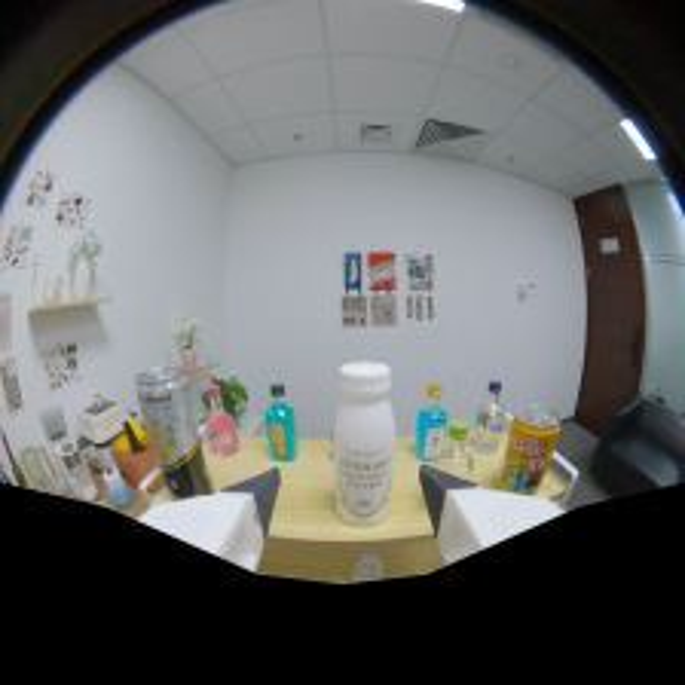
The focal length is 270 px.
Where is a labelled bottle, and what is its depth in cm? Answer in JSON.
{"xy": [221, 432], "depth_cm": 31.7}
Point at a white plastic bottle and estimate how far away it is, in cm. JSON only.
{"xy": [365, 423], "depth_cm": 19.2}
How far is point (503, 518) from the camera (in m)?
0.07
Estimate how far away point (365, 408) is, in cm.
19.3
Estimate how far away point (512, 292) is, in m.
1.94
